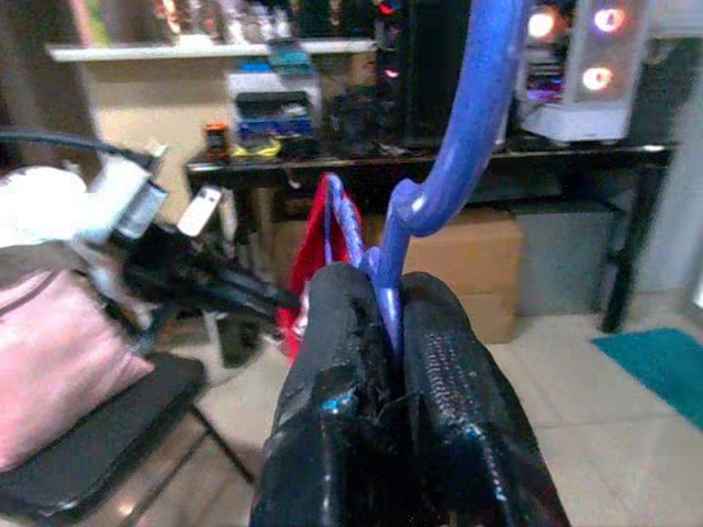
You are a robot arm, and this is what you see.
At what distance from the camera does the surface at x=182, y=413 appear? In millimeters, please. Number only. 847
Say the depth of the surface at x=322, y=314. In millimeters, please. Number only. 74
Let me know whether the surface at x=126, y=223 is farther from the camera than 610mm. No
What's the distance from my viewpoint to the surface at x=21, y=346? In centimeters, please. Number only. 75.3
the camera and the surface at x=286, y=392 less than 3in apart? Yes
